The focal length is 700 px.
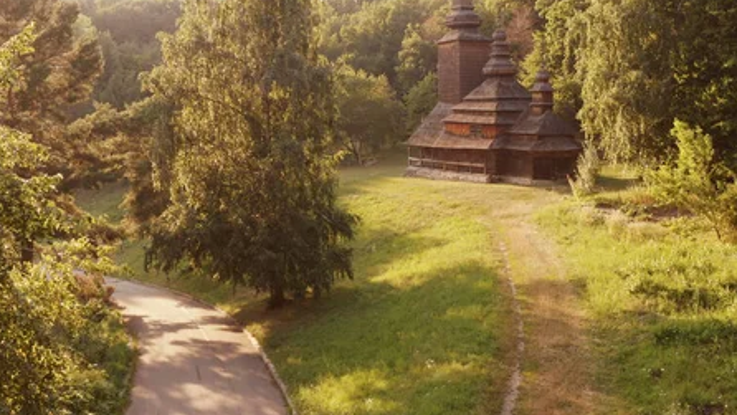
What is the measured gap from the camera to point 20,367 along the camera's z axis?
9.40m

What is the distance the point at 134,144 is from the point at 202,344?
1117 centimetres

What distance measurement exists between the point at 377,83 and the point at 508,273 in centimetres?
4332

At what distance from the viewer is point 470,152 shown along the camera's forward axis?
4726cm

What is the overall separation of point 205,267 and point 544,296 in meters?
13.1

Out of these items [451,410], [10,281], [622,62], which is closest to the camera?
[10,281]

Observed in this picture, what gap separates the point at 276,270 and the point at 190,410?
6192 mm

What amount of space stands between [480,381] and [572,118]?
34.3 m

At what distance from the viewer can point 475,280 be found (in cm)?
2528

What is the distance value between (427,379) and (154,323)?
613 inches

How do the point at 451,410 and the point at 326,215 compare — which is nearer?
the point at 451,410

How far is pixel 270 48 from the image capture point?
25233 mm

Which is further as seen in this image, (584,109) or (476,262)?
(584,109)

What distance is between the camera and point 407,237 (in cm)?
3450

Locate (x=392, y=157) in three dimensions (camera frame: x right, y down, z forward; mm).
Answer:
(2342, -4796, 68068)

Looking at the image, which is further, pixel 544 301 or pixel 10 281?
pixel 544 301

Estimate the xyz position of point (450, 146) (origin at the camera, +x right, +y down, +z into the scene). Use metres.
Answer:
(5.59, -4.17, 47.74)

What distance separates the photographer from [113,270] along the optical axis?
36.1ft

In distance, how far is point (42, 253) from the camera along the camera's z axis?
10482 millimetres

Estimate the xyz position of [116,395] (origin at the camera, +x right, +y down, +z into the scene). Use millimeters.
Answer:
(-7354, 5510, 21331)

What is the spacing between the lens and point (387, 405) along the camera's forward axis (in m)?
17.5

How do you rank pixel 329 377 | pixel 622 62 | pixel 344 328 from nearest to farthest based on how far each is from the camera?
pixel 329 377 → pixel 344 328 → pixel 622 62

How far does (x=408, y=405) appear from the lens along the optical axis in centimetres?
1718
